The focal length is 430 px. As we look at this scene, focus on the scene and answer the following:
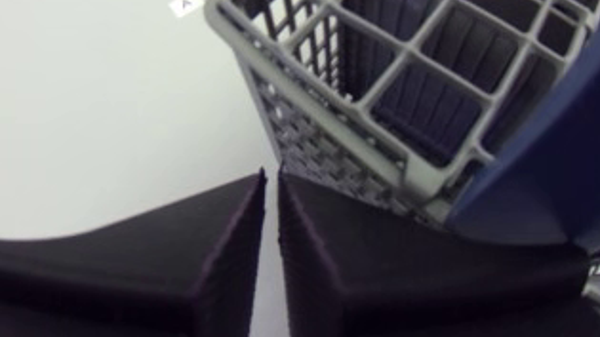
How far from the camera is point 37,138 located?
214 mm

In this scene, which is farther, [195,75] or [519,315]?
[195,75]

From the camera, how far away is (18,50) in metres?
0.236

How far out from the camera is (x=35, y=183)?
0.205 metres

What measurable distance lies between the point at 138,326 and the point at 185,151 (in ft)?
0.556

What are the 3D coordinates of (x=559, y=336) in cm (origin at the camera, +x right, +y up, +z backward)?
(3.1, -2.2, -4.3)

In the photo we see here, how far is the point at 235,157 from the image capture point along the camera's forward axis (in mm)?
203

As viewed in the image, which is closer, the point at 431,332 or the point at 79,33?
the point at 431,332

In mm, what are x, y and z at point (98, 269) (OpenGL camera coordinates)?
(-21, -12, -43)

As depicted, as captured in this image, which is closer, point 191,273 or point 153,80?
point 191,273

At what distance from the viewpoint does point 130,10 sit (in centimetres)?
23.7

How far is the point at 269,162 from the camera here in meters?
0.201

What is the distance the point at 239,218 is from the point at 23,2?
0.943ft

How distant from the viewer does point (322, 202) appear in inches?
3.10

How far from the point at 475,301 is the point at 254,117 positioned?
0.174 meters

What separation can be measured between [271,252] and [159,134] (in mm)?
82

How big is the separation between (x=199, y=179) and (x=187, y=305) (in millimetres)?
163

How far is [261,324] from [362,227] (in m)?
0.130

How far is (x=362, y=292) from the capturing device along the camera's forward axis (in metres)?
0.043

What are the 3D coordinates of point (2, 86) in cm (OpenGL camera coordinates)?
(-19.1, 4.3, -22.7)

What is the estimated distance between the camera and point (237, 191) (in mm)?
86

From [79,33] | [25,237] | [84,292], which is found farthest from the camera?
[79,33]

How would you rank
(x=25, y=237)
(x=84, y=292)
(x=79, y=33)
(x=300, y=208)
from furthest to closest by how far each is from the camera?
(x=79, y=33)
(x=25, y=237)
(x=300, y=208)
(x=84, y=292)
